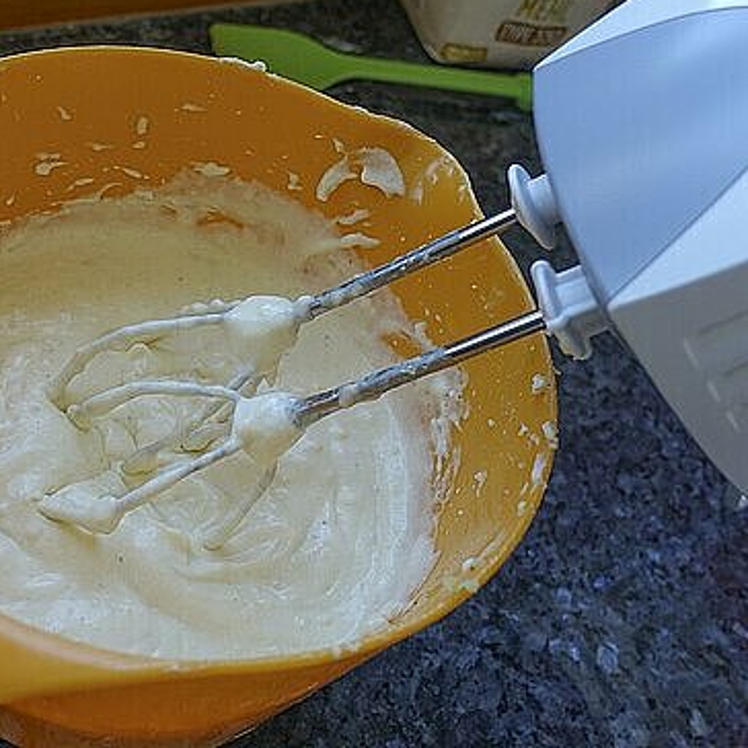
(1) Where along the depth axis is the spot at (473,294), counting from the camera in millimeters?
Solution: 797 mm
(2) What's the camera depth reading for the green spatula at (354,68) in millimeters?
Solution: 957 mm
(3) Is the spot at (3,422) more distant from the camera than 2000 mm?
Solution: No
